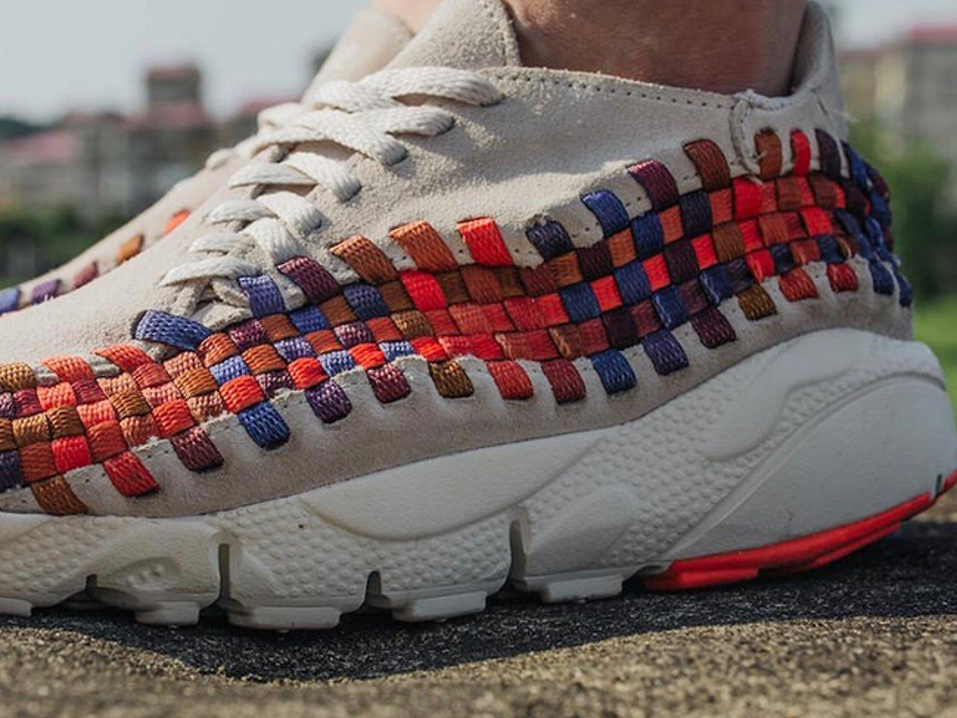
Q1. If you measured straight from the outsole near <794, 549> to the shoe tongue near <465, 33> with a ruler, what would you get?
A1. 138 millimetres

Q2. How far away does the shoe tongue near <465, 33> sit from the point where this was shot?
A2. 439 millimetres

Q3. the depth at the spot at pixel <689, 39>?
A3. 443 millimetres

Q4. I'd like the distance from the camera to the outsole near <794, 549>.
A4. 440 millimetres

